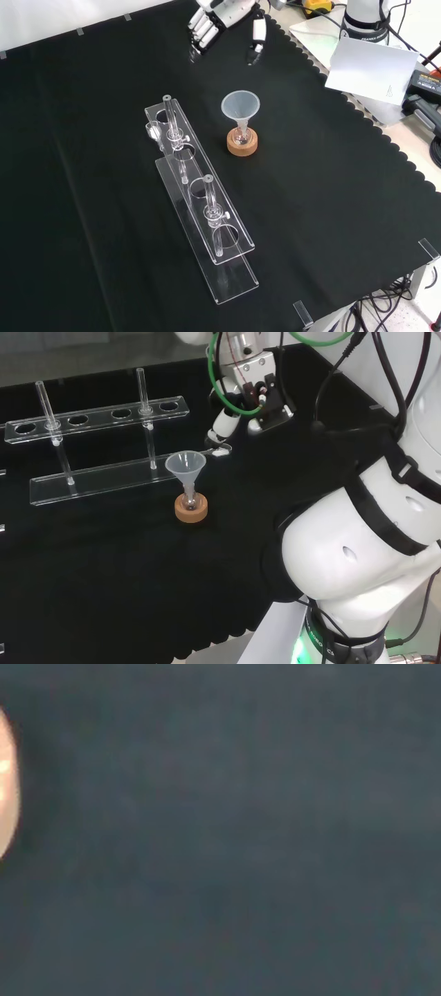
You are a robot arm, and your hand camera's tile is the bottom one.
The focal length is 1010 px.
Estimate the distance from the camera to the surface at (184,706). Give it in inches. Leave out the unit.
14.3
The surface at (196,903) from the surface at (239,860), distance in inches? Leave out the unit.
0.8
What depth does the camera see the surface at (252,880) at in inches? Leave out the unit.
13.4
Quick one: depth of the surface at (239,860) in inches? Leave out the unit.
13.5
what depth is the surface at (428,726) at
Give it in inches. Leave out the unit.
14.7
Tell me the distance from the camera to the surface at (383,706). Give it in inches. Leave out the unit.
14.7
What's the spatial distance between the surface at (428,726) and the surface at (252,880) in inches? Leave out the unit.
3.7
